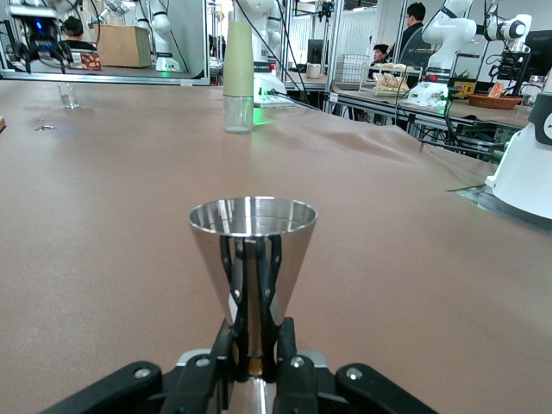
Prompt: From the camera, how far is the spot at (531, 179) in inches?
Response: About 16.4 inches.

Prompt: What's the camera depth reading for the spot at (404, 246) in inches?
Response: That's 13.7 inches.

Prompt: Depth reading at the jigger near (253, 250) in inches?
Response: Maybe 4.1 inches.

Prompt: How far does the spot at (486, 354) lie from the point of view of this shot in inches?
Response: Around 8.7 inches.

